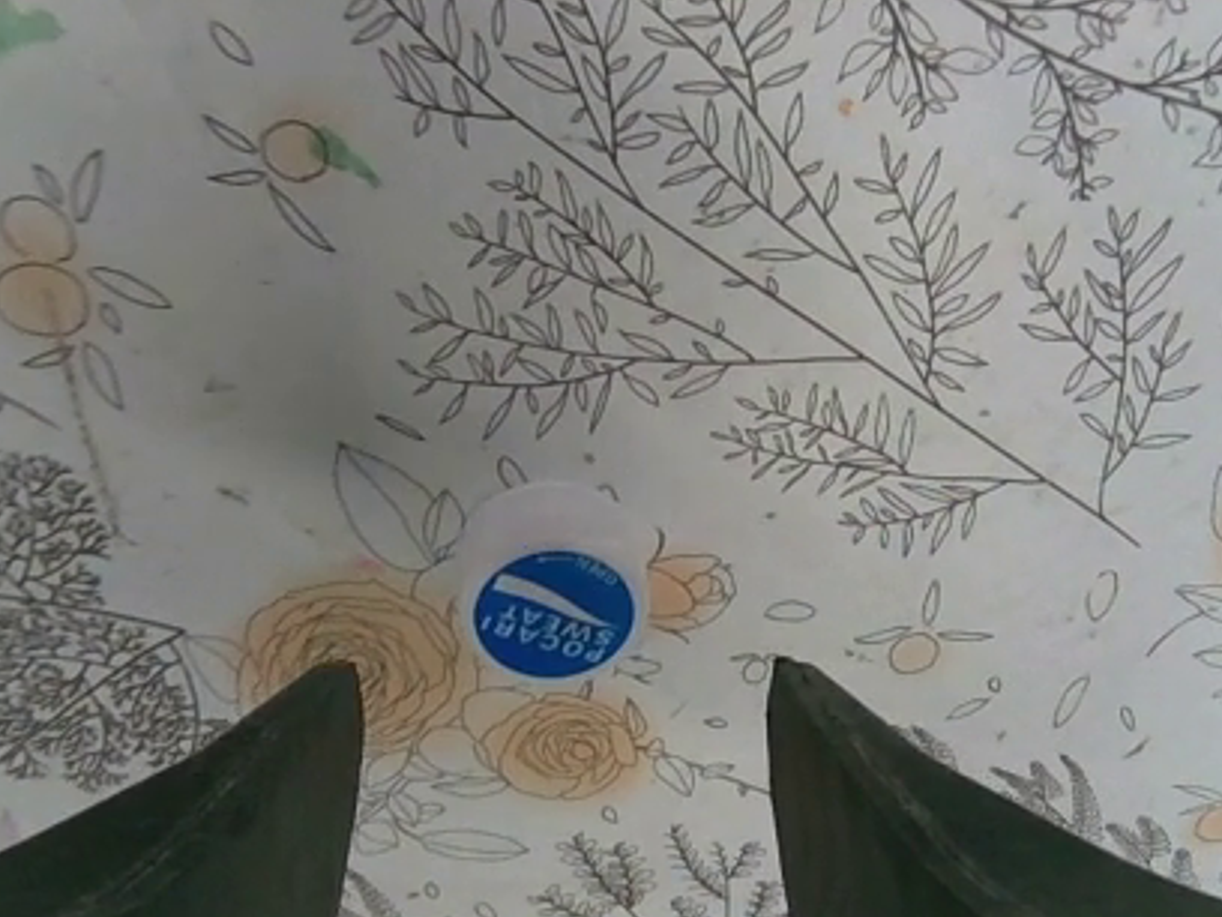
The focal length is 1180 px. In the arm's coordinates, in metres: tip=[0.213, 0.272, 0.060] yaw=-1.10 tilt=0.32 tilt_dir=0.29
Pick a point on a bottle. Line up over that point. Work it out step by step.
Bottle: pixel (552, 555)
Spot straight below the gripper: (556, 564)
Offset right in the image ~ -0.001 m
Offset up in the image ~ 0.000 m
Image right, in the arm's axes = (cos(yaw), sin(yaw)) = (cos(-1.10), sin(-1.10)) = (0.454, -0.891)
Image up, in the arm's axes = (-sin(yaw), cos(yaw)) = (0.891, 0.454)
Move = offset right * image right + offset up * image up = -0.001 * (0.454, -0.891) + 0.000 * (0.891, 0.454) = (0.000, 0.001) m
Target = tip + move = (0.213, 0.272) + (0.000, 0.001) = (0.213, 0.273) m
Length of the move = sqrt(0.000**2 + 0.001**2) = 0.001 m
Lined up already (within 0.02 m)? 0.001 < 0.02, so yes
